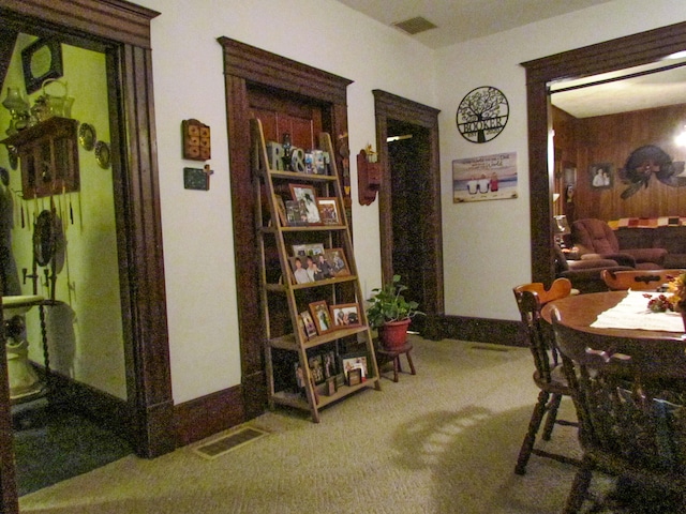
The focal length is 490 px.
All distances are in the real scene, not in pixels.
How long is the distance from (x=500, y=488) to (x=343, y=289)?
1820 mm

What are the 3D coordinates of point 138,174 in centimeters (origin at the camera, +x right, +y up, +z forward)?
(-99, 40, 239)

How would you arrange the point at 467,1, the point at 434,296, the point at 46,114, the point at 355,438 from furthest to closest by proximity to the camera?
the point at 434,296
the point at 467,1
the point at 46,114
the point at 355,438

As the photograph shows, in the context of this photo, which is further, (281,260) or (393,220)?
(393,220)

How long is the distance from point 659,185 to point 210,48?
23.6 ft

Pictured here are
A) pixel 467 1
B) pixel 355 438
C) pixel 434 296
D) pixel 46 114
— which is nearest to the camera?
pixel 355 438

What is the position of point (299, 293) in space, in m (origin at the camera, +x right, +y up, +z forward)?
(-0.30, -0.25, 3.36)

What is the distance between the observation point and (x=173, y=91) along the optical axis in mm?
2568

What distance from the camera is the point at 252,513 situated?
1.92 m

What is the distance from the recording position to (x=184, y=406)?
102 inches

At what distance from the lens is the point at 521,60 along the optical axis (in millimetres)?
4230

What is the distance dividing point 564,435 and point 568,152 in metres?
6.20

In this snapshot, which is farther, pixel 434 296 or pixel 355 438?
pixel 434 296

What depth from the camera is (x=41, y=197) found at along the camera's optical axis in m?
3.49

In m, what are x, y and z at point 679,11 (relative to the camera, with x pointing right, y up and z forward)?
(2.42, 1.78, 3.57)

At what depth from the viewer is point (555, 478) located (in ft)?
6.84

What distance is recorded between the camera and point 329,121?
359 cm

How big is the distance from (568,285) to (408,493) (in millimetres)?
1365

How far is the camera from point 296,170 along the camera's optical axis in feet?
10.3

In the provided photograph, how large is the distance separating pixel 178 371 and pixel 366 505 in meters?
1.21

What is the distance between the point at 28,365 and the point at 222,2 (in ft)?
8.70

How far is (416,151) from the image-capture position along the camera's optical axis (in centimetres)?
470

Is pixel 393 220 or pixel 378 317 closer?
pixel 378 317
